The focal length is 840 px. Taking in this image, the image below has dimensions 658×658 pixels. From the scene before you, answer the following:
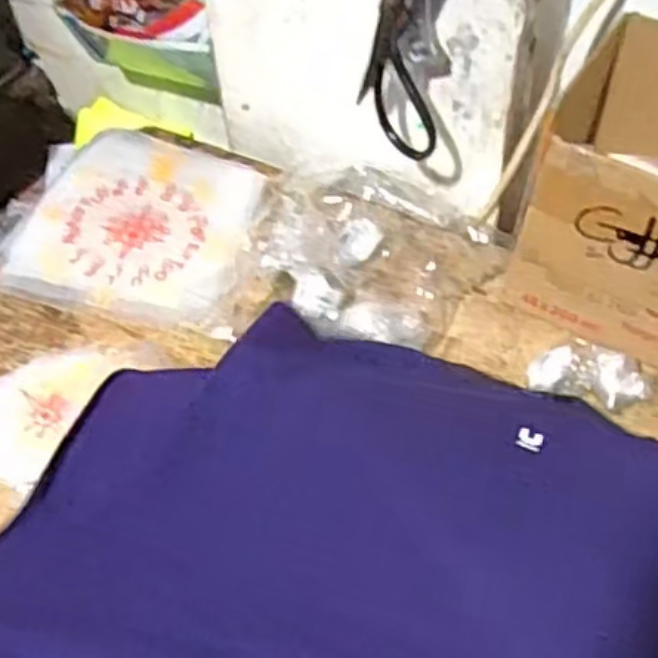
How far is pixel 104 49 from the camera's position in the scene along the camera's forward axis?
45.00 inches

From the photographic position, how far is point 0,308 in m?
0.79

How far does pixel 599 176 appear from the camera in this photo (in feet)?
2.29

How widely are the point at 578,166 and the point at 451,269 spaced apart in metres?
0.18

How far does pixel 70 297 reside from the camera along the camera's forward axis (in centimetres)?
80.4

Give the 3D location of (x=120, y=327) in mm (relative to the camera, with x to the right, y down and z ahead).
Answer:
(-187, 5, 794)

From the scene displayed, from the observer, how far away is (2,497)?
67.5cm

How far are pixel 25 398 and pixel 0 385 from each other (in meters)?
0.03

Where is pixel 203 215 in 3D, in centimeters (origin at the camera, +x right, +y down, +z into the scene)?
(-12.2, -10.5, 88.3)

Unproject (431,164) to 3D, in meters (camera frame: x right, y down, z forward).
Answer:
(0.103, -0.153, 0.864)

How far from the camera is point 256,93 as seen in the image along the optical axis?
36.91 inches

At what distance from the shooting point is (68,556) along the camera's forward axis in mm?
523

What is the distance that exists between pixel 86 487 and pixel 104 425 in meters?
0.05

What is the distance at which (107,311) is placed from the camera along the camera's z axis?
80.4 cm

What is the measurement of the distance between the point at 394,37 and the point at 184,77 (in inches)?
19.67

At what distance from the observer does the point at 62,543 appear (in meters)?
0.53
